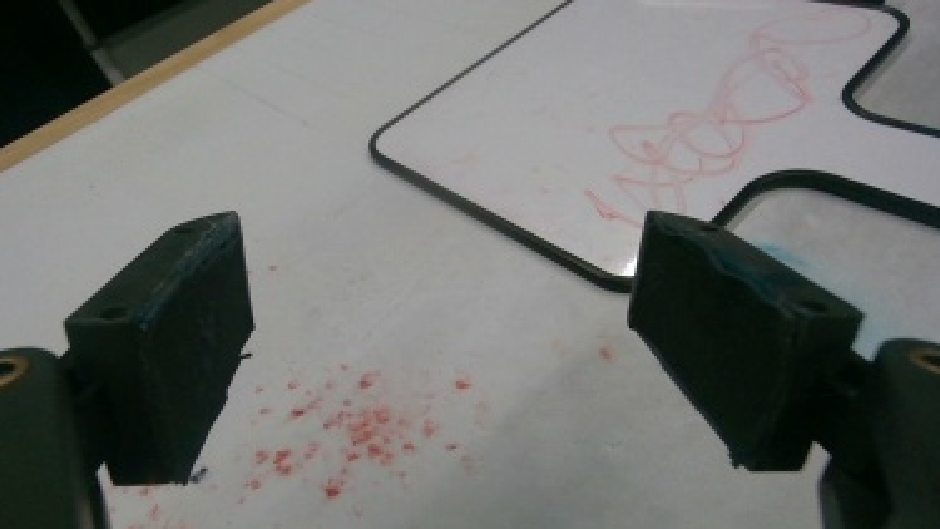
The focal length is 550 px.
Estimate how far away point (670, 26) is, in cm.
28.0
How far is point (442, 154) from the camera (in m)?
0.252
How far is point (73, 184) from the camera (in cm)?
32.2
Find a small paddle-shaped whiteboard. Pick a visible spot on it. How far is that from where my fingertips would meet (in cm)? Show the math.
Where the fingertips would meet: at (438, 257), depth ≈ 10.8 cm
Small paddle-shaped whiteboard: at (658, 94), depth ≈ 24.4 cm
Forward = object depth − fingertip depth = 24.4 − 10.8 = 13.6 cm
Right of the fingertips ≈ 10.5 cm
Down from the fingertips ≈ -8.0 cm
Total distance = √(forward² + right² + down²) = √(13.6² + 10.5² + (-8.0)²) = 19.0 cm
